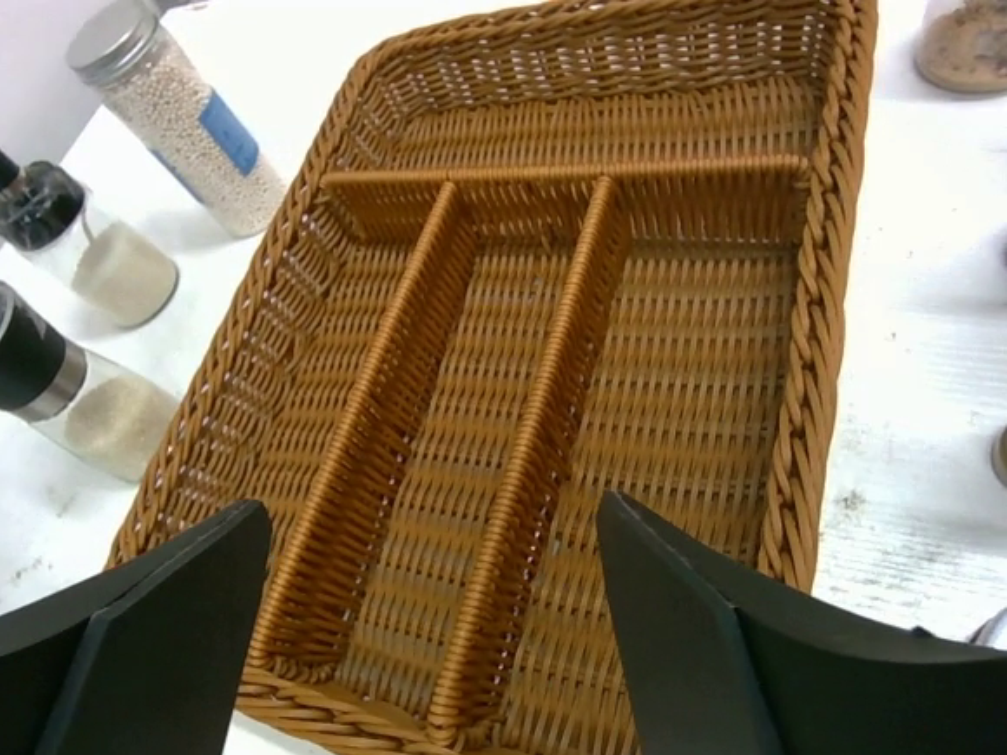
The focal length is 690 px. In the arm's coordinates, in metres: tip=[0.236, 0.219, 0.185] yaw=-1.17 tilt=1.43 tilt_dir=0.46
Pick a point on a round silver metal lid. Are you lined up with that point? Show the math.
Round silver metal lid: at (113, 39)
Going straight down, the gripper lands at: (592, 656)
Gap right in the picture ≈ -0.201 m
Gap up in the picture ≈ 0.324 m
Picture right, in the arm's axes = (cos(yaw), sin(yaw)) = (cos(-1.17), sin(-1.17)) = (0.390, -0.921)
Picture up, in the arm's axes = (-sin(yaw), cos(yaw)) = (0.921, 0.390)
Move = gap right × picture right + gap up × picture up = -0.201 × (0.390, -0.921) + 0.324 × (0.921, 0.390) = (0.220, 0.311) m
New position = tip + move = (0.236, 0.219) + (0.220, 0.311) = (0.456, 0.530) m
Length of the move = √(0.220² + 0.311²) = 0.381 m
Lined up (within 0.02 m)? 0.381 ≥ 0.02, so no
